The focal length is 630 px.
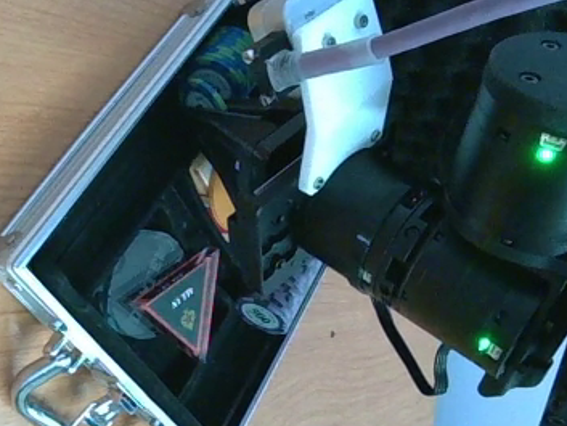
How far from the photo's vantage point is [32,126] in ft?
0.951

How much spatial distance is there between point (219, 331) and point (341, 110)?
18.2cm

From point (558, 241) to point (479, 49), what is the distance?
0.442 ft

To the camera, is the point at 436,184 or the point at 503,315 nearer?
the point at 503,315

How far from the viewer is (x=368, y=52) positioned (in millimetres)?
213

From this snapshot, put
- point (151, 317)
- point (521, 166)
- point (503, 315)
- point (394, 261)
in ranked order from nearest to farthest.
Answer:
point (521, 166) → point (503, 315) → point (394, 261) → point (151, 317)

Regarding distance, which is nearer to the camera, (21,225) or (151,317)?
(21,225)

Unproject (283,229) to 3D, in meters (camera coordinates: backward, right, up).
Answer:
(-0.286, -0.001, -0.007)

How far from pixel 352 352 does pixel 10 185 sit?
39.2cm

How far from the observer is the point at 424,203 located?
26.7 centimetres

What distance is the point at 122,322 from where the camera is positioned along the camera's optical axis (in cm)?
32.6

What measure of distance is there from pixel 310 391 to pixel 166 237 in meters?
0.244

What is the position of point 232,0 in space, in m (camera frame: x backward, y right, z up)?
(-0.360, -0.030, 0.119)

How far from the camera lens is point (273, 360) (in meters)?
0.421

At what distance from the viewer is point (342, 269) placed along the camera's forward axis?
0.284 metres

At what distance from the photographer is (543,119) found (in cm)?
19.8

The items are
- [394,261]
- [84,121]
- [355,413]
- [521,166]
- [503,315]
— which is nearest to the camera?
[521,166]

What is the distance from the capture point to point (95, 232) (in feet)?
1.002

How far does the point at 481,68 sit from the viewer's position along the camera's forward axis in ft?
1.075

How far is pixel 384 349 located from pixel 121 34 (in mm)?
440

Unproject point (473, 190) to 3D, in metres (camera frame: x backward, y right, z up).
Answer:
(-0.227, 0.064, 0.007)

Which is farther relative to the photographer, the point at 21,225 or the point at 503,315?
the point at 21,225

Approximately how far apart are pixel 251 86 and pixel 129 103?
80 millimetres
